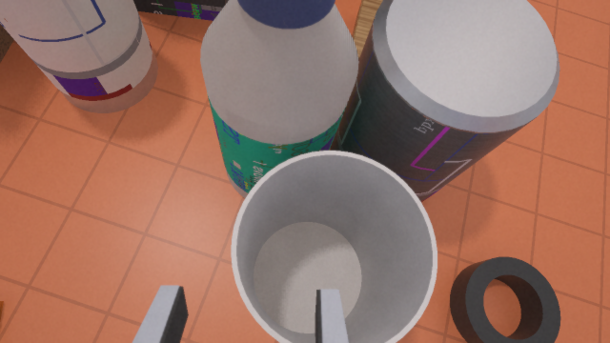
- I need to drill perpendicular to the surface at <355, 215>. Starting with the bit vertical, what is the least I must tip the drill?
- Approximately 87 degrees.
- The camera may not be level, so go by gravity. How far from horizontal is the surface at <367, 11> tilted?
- Approximately 0 degrees.
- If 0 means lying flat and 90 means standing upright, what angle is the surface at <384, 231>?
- Approximately 87 degrees.
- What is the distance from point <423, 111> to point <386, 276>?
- Approximately 0.081 m.
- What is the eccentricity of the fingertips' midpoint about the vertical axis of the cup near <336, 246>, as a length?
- Approximately 0.033 m.
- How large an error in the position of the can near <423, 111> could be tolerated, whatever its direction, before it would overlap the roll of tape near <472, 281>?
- Approximately 0.044 m.
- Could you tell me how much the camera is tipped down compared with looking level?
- Approximately 69 degrees.
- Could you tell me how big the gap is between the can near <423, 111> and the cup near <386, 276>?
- Approximately 0.018 m.
